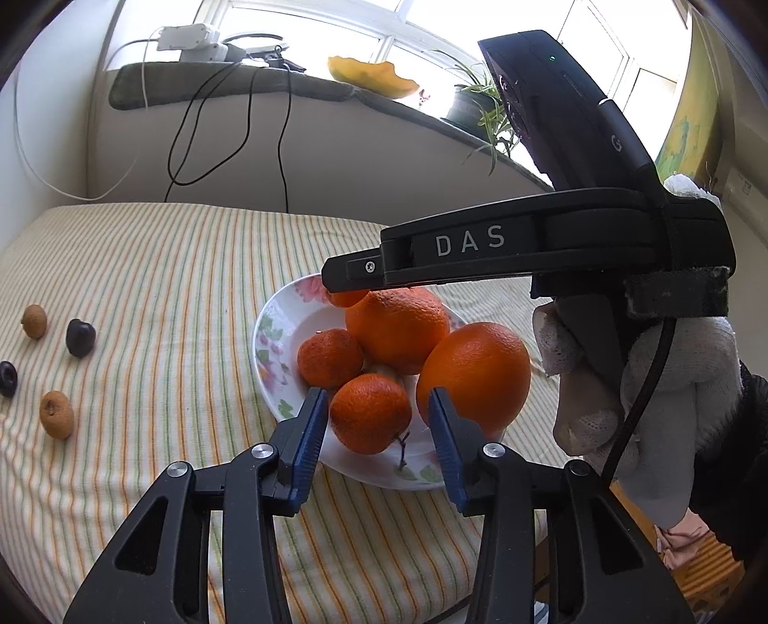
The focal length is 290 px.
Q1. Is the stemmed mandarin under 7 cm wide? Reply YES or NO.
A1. YES

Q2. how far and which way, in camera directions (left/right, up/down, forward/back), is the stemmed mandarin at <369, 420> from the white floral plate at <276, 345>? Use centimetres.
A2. right by 5.7 cm; down by 2.9 cm; back by 4.3 cm

